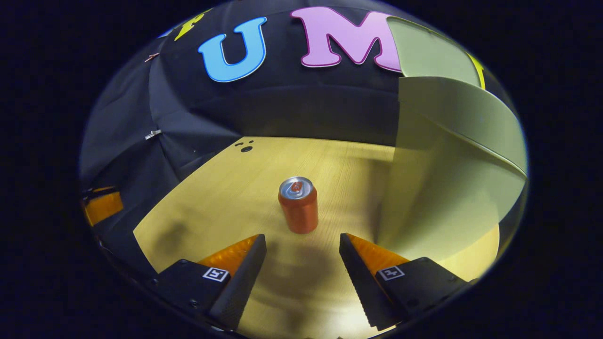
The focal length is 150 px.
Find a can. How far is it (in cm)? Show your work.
Position in the image: (298, 205)
Opposite edges: (280, 206), (317, 204)
Size in pixels = sqrt((317 - 280)^2 + (206 - 204)^2) = 37 px
Real size ≈ 5.9 cm
Depth = focal length * real size / size in pixels = 150 * 5.9 / 37 = 23.9 cm
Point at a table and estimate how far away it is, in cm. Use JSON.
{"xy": [226, 188], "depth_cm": 42.5}
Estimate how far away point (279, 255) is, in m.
0.245
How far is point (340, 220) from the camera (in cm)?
29.9
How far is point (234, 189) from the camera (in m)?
0.415
